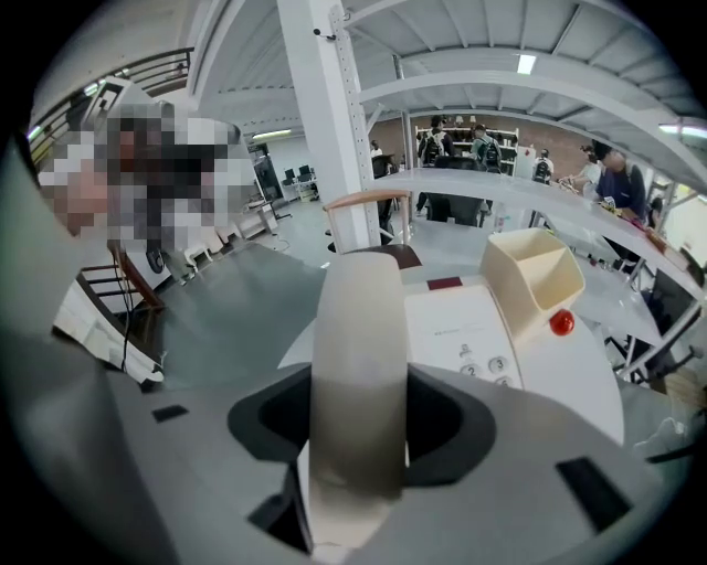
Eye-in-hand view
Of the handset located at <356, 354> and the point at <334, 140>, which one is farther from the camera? the point at <334, 140>
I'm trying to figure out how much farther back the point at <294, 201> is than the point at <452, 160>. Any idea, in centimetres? approximately 455.1 cm
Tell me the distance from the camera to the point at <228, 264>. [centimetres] approximately 230.5 cm
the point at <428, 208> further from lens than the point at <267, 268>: nope
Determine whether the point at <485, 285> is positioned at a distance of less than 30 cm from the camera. yep
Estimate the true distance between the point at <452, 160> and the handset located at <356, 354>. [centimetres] approximately 138.4 cm
